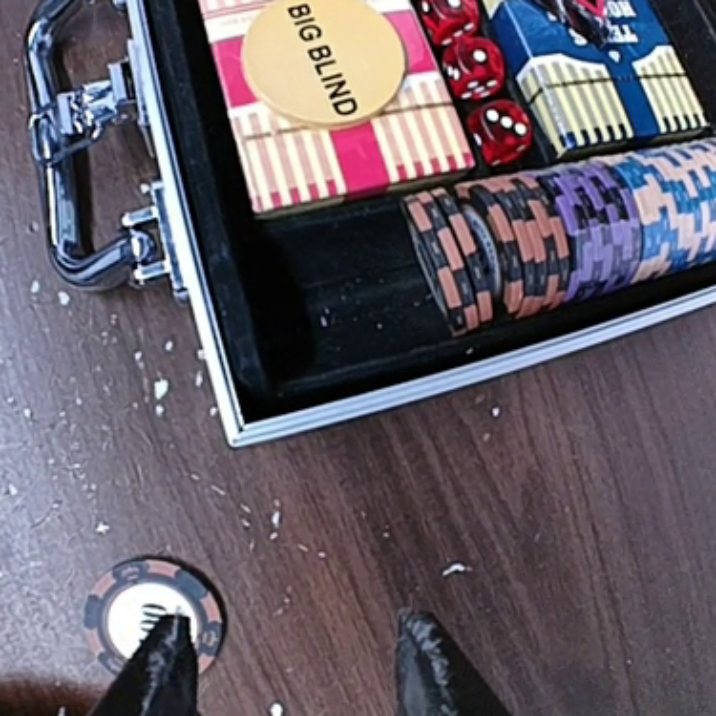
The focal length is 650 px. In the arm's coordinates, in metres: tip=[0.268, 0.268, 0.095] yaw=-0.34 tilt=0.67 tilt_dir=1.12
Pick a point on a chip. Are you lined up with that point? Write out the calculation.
Chip: pixel (136, 592)
Spot straight below the gripper: (272, 564)
Offset right in the picture ≈ -0.038 m
Offset up in the picture ≈ -0.008 m
Picture right, in the arm's axes = (cos(yaw), sin(yaw)) = (cos(-0.34), sin(-0.34)) = (0.943, -0.333)
Picture up, in the arm's axes = (-sin(yaw), cos(yaw)) = (0.333, 0.943)
Move = offset right × picture right + offset up × picture up = -0.038 × (0.943, -0.333) + (-0.008) × (0.333, 0.943) = (-0.038, 0.005) m
Goal = tip + move = (0.268, 0.268) + (-0.038, 0.005) = (0.230, 0.273) m
Length of the move = √((-0.038)² + 0.005²) = 0.038 m
Lined up (within 0.02 m)? 0.038 ≥ 0.02, so no
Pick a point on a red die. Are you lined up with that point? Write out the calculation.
Red die: pixel (451, 14)
Spot straight below the gripper: (272, 564)
Offset right in the picture ≈ 0.060 m
Offset up in the picture ≈ 0.167 m
Picture right, in the arm's axes = (cos(yaw), sin(yaw)) = (cos(-0.34), sin(-0.34)) = (0.943, -0.333)
Picture up, in the arm's axes = (-sin(yaw), cos(yaw)) = (0.333, 0.943)
Move = offset right × picture right + offset up × picture up = 0.060 × (0.943, -0.333) + 0.167 × (0.333, 0.943) = (0.112, 0.138) m
Goal = tip + move = (0.268, 0.268) + (0.112, 0.138) = (0.380, 0.406) m
Length of the move = √(0.112² + 0.138²) = 0.178 m
Lined up (within 0.02 m)? 0.178 ≥ 0.02, so no
